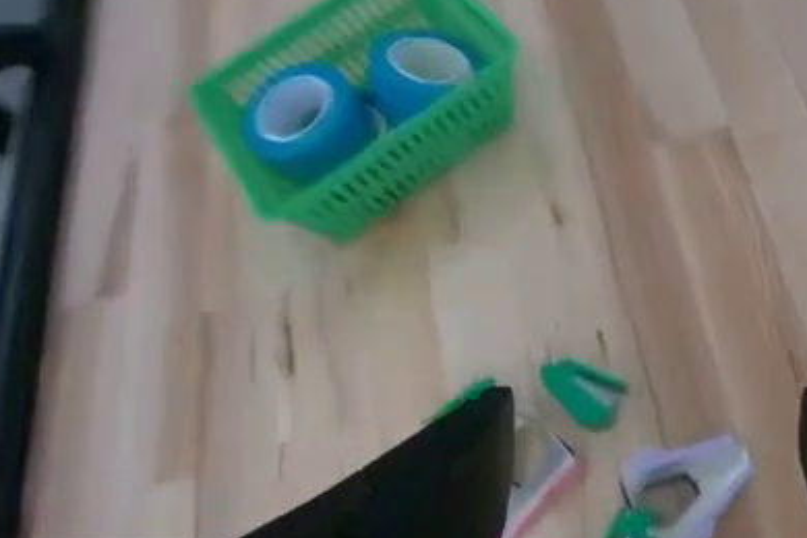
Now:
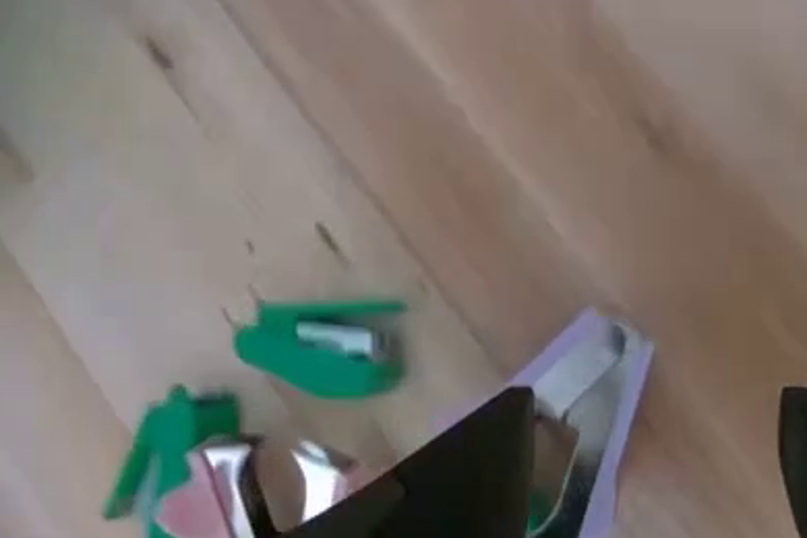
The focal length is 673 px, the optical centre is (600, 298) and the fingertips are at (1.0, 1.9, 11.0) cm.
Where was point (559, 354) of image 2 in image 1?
[702, 451]
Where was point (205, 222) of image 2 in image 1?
[539, 303]
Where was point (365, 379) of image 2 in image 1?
[597, 418]
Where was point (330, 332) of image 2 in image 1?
[589, 385]
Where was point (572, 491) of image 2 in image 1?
[687, 519]
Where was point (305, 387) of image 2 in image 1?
[565, 408]
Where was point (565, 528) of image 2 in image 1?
[675, 534]
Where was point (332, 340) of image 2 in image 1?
[589, 390]
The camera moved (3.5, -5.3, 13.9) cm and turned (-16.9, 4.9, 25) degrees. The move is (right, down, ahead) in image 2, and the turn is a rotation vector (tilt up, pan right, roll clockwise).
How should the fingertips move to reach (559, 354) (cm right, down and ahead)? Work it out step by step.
Match in image 1: (702, 451)
Lens distortion: small
With the camera's turn undone = (702, 451) rotated by (16.9, -4.9, -25) degrees = (655, 212)
Parallax in y = 212 - 354 = -142 px
Pixels from centre = 212 - 298 = -86 px
Depth = (focal length × move down - pixels from centre × move ahead) / parallax = (673 × (-5.3) - (-86) × 13.9) / (-142) = (-3566.9 - (-1195.4)) / (-142) = -2371.5 / (-142) = 16.7 cm
Right of the camera = (x - centre x) × depth / focal length = (559 - 600) × 16.7 / 673 = -1.0 cm
Down from the camera = (y - centre y) × depth / focal length = (354 - 298) × 16.7 / 673 = 1.4 cm
From the fingertips = (right, down, depth) - fingertips = (-1.0, 1.4, 16.7) - (1.0, 1.9, 11.0) = (-2.0, -0.5, 5.7) cm
Would the fingertips close on that exact spot? no
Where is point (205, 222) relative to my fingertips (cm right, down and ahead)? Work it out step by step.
Match in image 1: (539, 303)
Lens distortion: small
With the camera's turn undone = (539, 303) rotated by (16.9, -4.9, -25) degrees = (443, 144)
Parallax in x = 443 - 205 = 238 px
Pixels from centre = 443 - 600 = -157 px
Depth = (focal length × move right - pixels from centre × move ahead) / parallax = (673 × 3.5 - (-157) × 13.9) / 238 = (2355.5 - (-2182.3)) / 238 = 4537.8 / 238 = 19.1 cm
Right of the camera = (x - centre x) × depth / focal length = (205 - 600) × 19.1 / 673 = -11.2 cm
Down from the camera = (y - centre y) × depth / focal length = (222 - 298) × 19.1 / 673 = -2.2 cm
From the fingertips = (right, down, depth) - fingertips = (-11.2, -2.2, 19.1) - (1.0, 1.9, 11.0) = (-12.2, -4.1, 8.1) cm
Would the fingertips close on that exact spot? no
